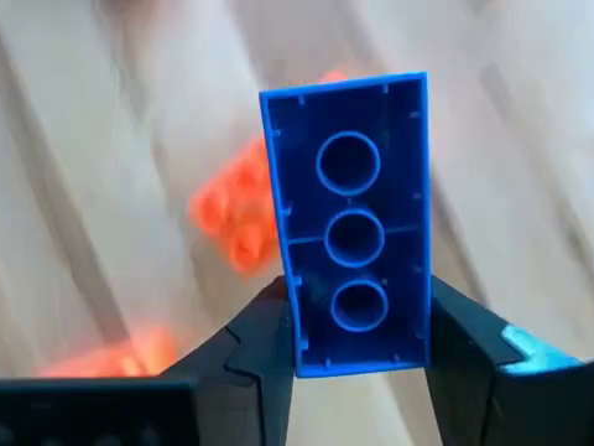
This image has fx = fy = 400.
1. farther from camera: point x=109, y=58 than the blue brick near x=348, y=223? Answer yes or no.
yes
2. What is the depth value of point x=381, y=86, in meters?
0.078m
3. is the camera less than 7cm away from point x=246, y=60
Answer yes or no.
no
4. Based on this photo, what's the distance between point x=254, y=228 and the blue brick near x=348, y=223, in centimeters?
4.7cm
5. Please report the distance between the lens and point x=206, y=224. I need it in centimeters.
13.3cm
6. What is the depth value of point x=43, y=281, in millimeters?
170mm
